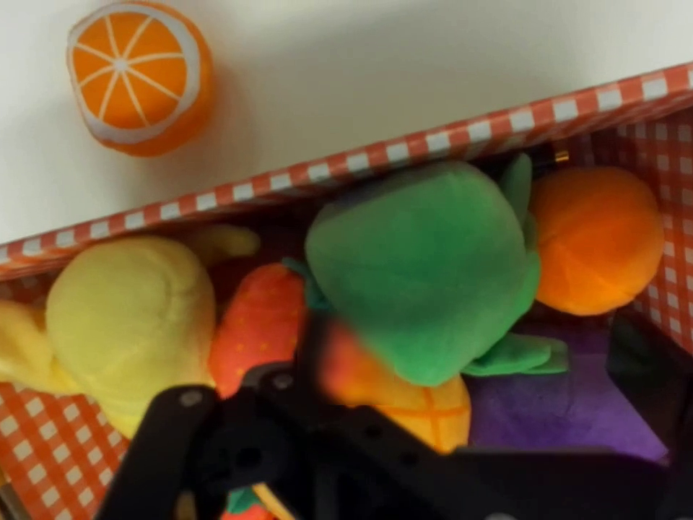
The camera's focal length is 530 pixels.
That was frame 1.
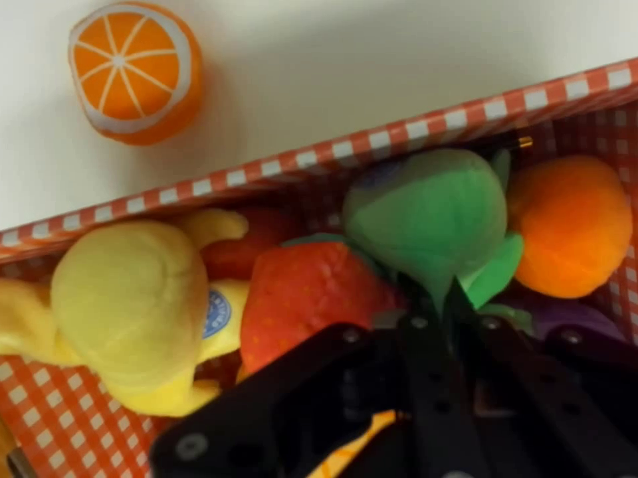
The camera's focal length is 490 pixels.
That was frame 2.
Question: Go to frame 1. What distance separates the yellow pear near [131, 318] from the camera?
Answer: 14.8 centimetres.

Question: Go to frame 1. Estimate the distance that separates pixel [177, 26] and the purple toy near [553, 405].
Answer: 19.0 centimetres.

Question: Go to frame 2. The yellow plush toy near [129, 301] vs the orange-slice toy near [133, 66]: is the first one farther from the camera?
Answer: No.

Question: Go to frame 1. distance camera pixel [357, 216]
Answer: 14.7 centimetres.

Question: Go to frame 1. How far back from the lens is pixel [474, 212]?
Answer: 14.2 centimetres.

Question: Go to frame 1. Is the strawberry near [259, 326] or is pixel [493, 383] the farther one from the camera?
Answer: Pixel [493, 383].

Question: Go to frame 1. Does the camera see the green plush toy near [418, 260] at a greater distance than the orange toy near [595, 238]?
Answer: No.

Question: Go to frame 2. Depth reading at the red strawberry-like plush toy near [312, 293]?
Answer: 15.6 centimetres.

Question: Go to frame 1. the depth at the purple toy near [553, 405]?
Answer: 18.2 centimetres.

